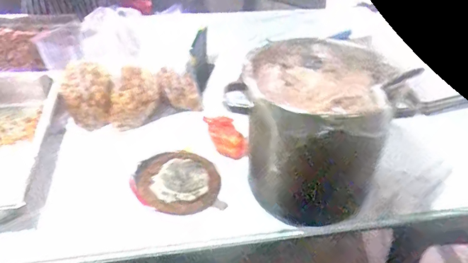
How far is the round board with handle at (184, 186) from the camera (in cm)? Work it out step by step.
Edge pixels: (129, 183), (221, 183)
Real size ≈ 20.9 cm
Size in pixels = 221 - 129 = 92 px
Focal length ≈ 410 px
Distance from the camera = focal length × real size / size in pixels = 410 × 20.9 / 92 = 93.1 cm
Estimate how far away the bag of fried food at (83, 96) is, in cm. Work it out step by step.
Edge pixels: (86, 61), (86, 130)
Real size ≈ 18.3 cm
Size in pixels = 130 - 61 = 69 px
Distance from the camera = focal length × real size / size in pixels = 410 × 18.3 / 69 = 108.7 cm
